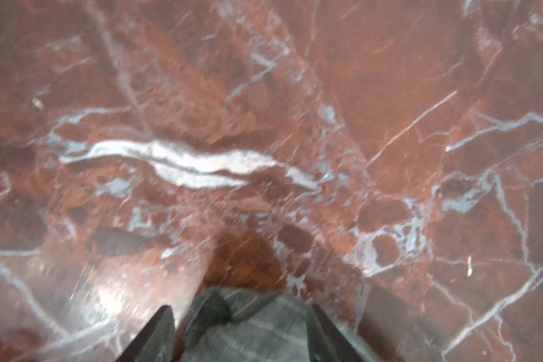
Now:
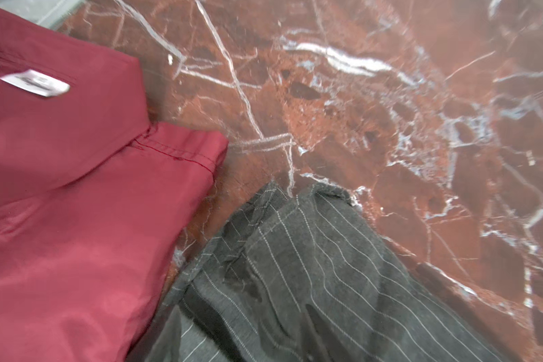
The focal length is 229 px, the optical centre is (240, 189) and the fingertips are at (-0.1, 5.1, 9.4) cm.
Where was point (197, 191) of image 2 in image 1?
out of view
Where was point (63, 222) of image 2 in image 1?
out of view
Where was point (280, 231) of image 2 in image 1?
out of view
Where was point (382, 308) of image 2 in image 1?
out of view
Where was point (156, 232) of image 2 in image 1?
out of view
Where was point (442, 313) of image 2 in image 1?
out of view
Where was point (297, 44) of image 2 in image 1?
[88, 147]
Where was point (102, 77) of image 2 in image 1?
out of view
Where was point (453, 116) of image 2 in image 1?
[372, 227]
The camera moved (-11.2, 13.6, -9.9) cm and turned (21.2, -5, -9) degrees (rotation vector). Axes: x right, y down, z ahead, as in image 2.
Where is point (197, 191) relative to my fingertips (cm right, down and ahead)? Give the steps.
Same point in image 1: out of view, so can't triangulate
Depth: about 14.5 cm
Right of the camera = (x - centre x) * depth / focal length = (197 - 240) * 14.5 / 229 = -2.7 cm
Down from the camera = (y - centre y) * depth / focal length = (191 - 189) * 14.5 / 229 = 0.1 cm
Offset = (right, down, depth) - fingertips = (-2.7, 0.1, 14.5) - (-0.1, 5.1, 9.4) = (-2.6, -5.0, 5.1) cm
Is that point where the fingertips would close? no
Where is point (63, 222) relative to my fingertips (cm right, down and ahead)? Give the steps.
Same point in image 1: out of view, so can't triangulate
Depth: about 14.0 cm
Right of the camera = (x - centre x) * depth / focal length = (63 - 240) * 14.0 / 229 = -10.8 cm
Down from the camera = (y - centre y) * depth / focal length = (222 - 189) * 14.0 / 229 = 2.0 cm
Offset = (right, down, depth) - fingertips = (-10.8, 2.0, 14.0) - (-0.1, 5.1, 9.4) = (-10.7, -3.1, 4.6) cm
Is that point where the fingertips would close? no
